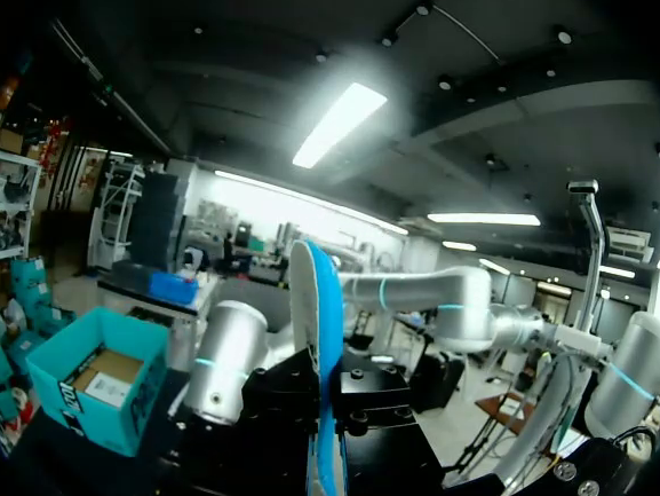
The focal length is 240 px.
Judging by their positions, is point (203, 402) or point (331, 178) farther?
point (331, 178)

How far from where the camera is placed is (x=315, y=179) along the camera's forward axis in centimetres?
488.8

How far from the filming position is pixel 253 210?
476.9 cm

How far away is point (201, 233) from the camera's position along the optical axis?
4.135m

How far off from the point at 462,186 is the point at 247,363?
4.057 meters

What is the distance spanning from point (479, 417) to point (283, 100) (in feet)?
14.510

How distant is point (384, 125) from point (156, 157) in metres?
4.760

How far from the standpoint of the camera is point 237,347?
1.041 ft

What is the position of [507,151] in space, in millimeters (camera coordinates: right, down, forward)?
(2208, -1237, 2245)

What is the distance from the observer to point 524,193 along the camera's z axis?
280.7 centimetres

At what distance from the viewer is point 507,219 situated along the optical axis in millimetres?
3076

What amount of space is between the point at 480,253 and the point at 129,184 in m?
7.491

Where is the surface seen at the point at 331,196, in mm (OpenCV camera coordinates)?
(27, -1068, 4951)

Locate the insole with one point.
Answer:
(325, 301)

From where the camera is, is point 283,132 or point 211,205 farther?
point 211,205

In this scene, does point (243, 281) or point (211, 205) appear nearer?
point (243, 281)

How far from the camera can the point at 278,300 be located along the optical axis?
207.3 cm

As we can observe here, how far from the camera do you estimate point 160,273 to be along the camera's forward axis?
1.250 metres
